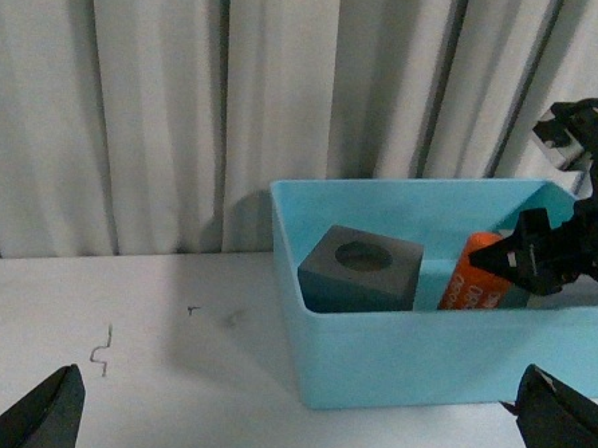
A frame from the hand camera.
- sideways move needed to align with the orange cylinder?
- Roughly 0.186m right for the orange cylinder.
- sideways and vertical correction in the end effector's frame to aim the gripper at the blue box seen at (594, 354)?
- Move 0.264m right and 0.199m down.
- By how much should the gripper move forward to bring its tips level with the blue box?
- It's 0.239m.
